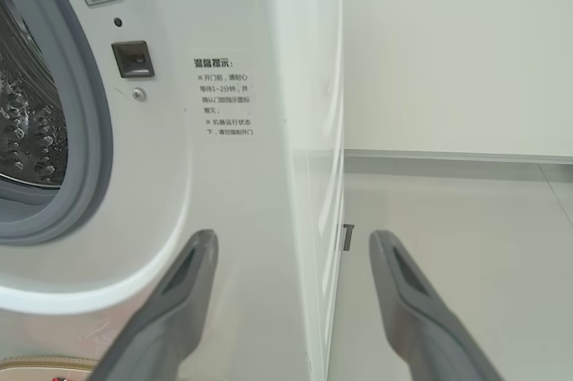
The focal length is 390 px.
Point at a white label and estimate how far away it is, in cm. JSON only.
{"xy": [224, 94], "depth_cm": 22.1}
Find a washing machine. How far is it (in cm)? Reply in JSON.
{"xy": [58, 81], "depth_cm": 24.9}
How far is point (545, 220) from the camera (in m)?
0.780
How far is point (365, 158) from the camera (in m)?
1.014
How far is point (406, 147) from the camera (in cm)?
87.2
